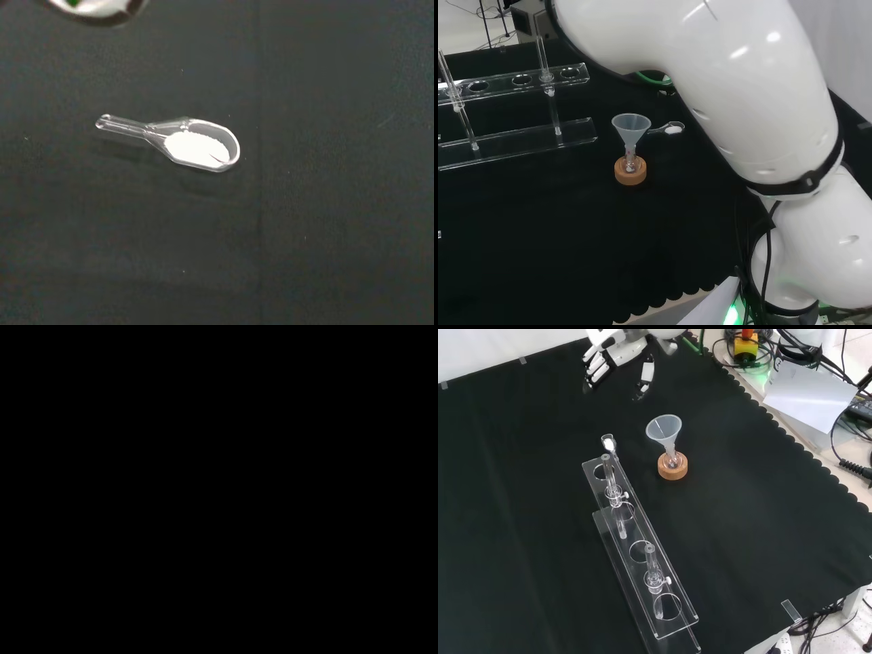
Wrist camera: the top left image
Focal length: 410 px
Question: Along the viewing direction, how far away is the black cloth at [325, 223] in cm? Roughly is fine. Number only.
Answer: 32

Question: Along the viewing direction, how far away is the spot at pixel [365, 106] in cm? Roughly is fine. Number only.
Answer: 40

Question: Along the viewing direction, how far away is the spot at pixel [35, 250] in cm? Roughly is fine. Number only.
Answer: 26

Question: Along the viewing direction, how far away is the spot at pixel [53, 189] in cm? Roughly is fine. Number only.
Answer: 28

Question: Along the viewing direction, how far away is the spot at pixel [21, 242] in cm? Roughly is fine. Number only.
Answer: 26

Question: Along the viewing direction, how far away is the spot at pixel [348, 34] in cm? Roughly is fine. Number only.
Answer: 45

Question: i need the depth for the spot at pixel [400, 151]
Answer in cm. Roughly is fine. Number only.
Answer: 38

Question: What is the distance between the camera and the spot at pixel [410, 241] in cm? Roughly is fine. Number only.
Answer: 33

